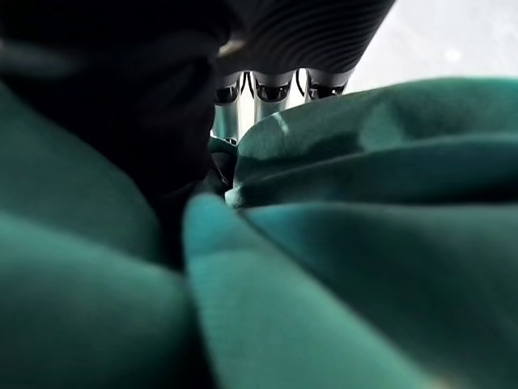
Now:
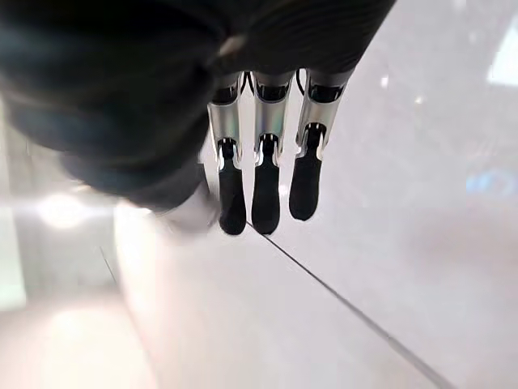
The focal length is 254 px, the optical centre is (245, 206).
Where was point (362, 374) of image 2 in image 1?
out of view
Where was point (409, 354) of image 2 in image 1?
out of view
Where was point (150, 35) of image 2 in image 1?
on the gripper
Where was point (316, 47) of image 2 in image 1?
on the gripper
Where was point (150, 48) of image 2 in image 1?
on the gripper
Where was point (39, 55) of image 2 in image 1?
on the gripper
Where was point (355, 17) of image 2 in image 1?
on the gripper
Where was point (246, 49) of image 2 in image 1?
on the gripper
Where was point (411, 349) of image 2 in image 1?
out of view
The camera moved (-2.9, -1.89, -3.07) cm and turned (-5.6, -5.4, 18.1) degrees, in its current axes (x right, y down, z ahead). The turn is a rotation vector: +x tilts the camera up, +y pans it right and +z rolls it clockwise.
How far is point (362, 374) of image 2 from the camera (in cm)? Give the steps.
Match in image 1: out of view, so can't triangulate
Depth by eye ≈ 49.5 cm
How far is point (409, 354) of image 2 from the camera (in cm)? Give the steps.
Match in image 1: out of view, so can't triangulate
Depth by eye ≈ 43.7 cm
